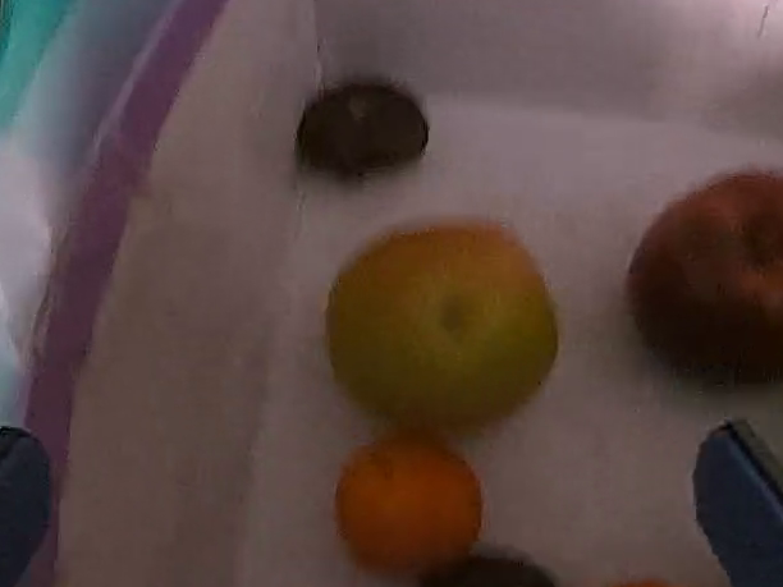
If I put my fingers on the left side of the dark red apple at (741, 274), from the camera's view, are they between the dark red apple at (741, 274) and the yellow-green apple at (442, 325)?
Yes

Would the dark red apple at (741, 274) have to move rightward in the picture to reach its centre?
No

